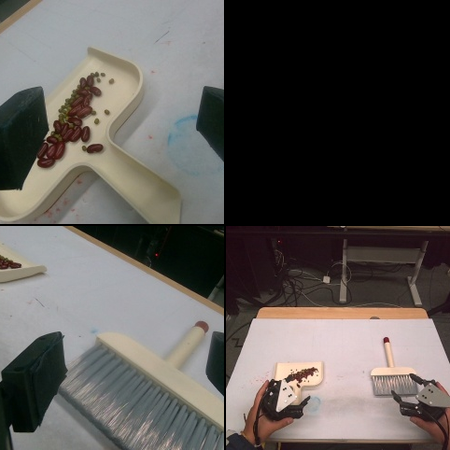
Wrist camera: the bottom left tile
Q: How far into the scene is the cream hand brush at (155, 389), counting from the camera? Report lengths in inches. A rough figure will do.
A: Estimated at 8 in.
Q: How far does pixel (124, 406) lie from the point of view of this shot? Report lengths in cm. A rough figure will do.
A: That's 18 cm.
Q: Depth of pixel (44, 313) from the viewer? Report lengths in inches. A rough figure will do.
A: The camera is 10 in from pixel (44, 313).
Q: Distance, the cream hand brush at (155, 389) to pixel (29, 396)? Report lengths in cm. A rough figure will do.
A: 15 cm or so.
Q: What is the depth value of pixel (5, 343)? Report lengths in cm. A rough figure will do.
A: It's 21 cm away.
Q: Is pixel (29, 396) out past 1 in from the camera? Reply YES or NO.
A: YES
